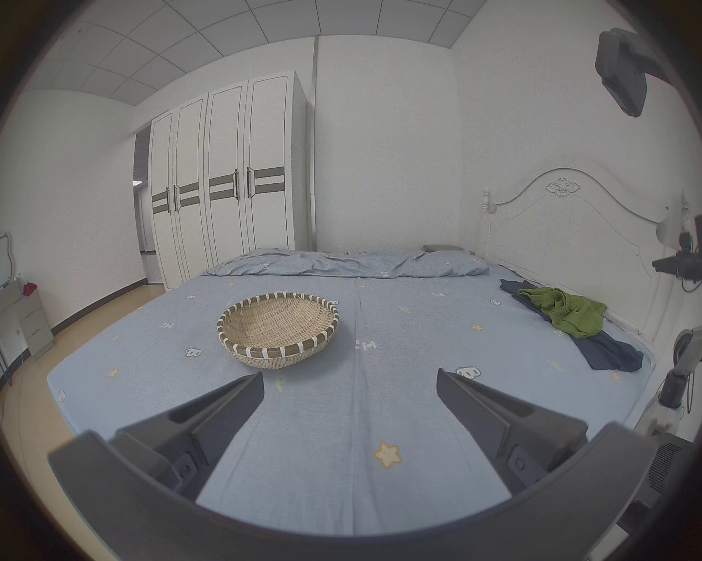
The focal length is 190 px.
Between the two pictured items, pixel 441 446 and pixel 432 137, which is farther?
pixel 432 137

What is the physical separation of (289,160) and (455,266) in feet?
4.36

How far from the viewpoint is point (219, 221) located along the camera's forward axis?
4.373ft

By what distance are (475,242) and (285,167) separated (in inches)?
68.19

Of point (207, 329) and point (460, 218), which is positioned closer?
point (207, 329)

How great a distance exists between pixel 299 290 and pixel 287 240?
0.81 m

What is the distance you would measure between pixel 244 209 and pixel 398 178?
4.753 feet

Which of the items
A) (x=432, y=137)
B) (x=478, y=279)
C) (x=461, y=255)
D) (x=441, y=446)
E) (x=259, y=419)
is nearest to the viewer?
(x=441, y=446)

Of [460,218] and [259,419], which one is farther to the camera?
[460,218]

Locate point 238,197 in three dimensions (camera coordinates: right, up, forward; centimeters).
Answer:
(-88.1, 65.3, 127.9)

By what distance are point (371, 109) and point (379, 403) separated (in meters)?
2.27

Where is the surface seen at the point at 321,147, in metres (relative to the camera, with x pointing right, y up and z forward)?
(-0.291, 1.312, 1.614)

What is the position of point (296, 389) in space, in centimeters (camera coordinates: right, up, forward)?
(-9.6, -19.1, 29.8)

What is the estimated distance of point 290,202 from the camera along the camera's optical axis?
1.32m

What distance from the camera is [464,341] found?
0.42 m

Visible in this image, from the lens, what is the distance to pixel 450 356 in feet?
1.23

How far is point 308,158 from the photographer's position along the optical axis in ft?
5.33

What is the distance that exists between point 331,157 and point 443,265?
1.49 m

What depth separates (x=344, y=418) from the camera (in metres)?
0.25

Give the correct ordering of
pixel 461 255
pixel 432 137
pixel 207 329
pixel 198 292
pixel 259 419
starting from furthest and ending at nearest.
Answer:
pixel 432 137 > pixel 461 255 > pixel 198 292 > pixel 207 329 > pixel 259 419

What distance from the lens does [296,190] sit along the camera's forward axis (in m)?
1.40

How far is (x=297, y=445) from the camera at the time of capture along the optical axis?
202 mm

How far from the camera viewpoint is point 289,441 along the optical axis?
0.674ft
